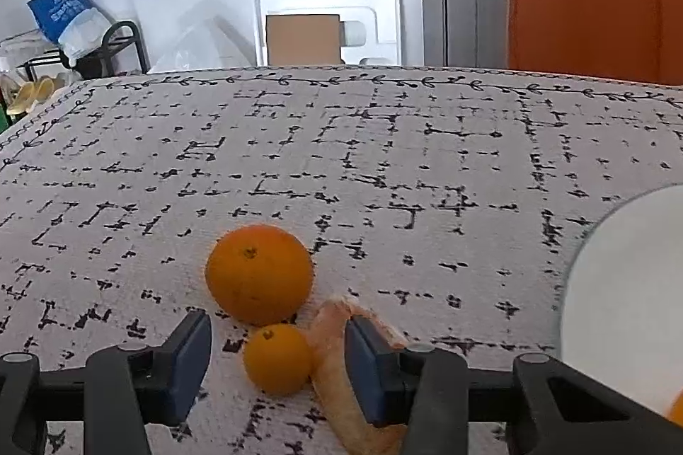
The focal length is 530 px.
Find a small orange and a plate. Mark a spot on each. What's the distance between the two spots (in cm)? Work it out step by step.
Small orange: at (279, 354), depth ≈ 17.7 cm
Plate: at (676, 291), depth ≈ 16.8 cm
Difference across the image ≈ 16.3 cm
Depth difference = 17.7 - 16.8 = 0.9 cm
Straight-line distance = √(difference across the image² + depth difference²) = √(16.3² + 0.9²) = 16.3 cm
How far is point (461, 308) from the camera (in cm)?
20.2
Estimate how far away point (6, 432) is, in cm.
6.2
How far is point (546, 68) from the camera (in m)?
0.537
